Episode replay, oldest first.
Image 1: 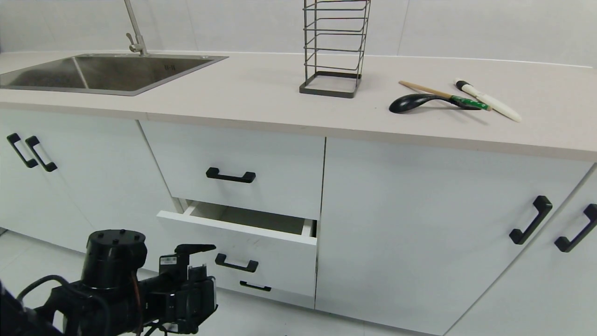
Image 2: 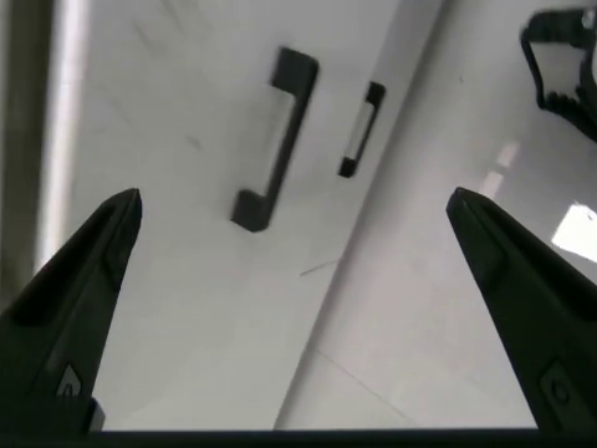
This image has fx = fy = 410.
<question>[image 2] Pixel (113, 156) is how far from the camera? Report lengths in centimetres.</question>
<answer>roughly 22.6 centimetres</answer>
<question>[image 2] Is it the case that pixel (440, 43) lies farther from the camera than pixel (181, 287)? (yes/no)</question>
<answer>yes</answer>
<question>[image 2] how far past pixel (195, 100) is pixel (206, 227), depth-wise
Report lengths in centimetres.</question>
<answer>roughly 5.0 centimetres</answer>
